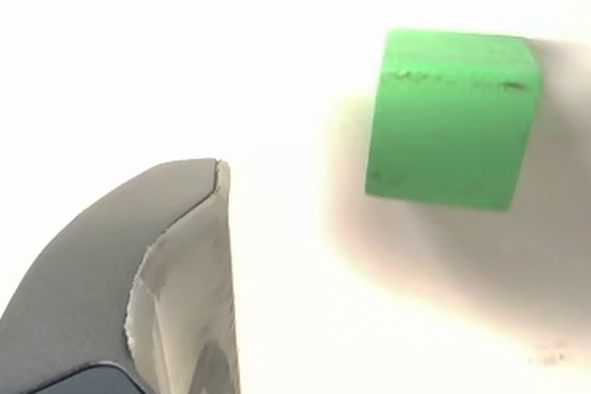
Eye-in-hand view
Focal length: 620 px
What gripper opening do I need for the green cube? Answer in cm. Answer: 3.9 cm
